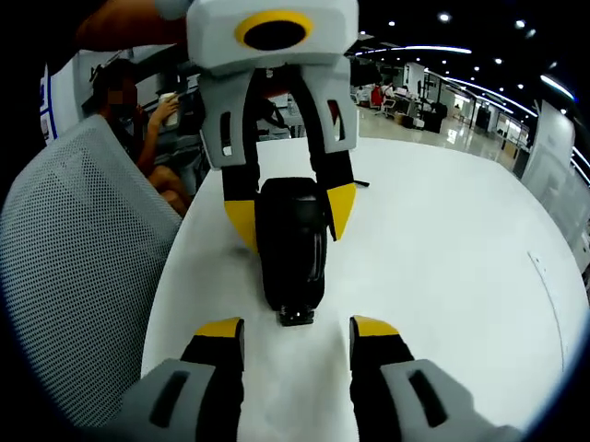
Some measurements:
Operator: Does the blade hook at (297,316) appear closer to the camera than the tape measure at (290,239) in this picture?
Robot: no
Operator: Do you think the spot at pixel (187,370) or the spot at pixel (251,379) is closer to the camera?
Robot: spot at pixel (187,370)
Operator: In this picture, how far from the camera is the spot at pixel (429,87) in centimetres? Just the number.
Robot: 336.6
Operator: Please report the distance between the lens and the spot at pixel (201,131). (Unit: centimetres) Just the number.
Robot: 10.2
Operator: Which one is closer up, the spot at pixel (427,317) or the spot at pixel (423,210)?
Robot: spot at pixel (427,317)
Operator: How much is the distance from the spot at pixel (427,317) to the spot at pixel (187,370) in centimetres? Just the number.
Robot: 18.1
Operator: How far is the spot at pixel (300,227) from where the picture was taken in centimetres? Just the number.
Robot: 11.4
